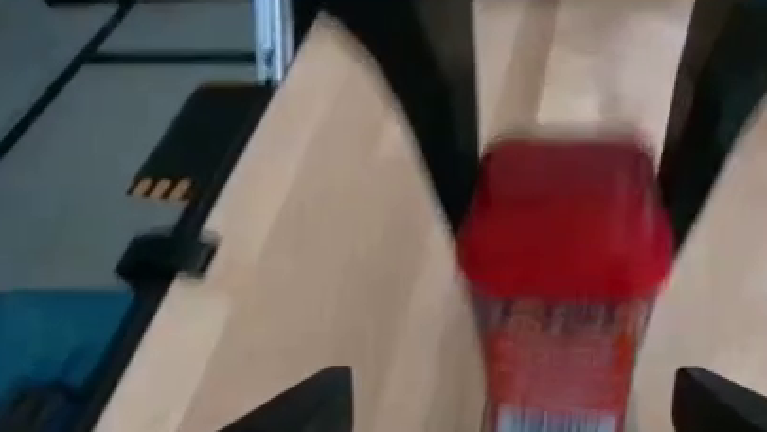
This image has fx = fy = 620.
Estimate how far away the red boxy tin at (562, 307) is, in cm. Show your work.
True span: about 3.8 cm
Edge pixels: (476, 307), (650, 307)
Span in the image = 650 - 476 = 174 px
Depth = focal length * true span / span in the image = 620 * 3.8 / 174 = 13.5 cm
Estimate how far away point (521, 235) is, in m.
0.131
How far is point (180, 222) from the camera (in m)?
0.360
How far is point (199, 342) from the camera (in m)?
0.312
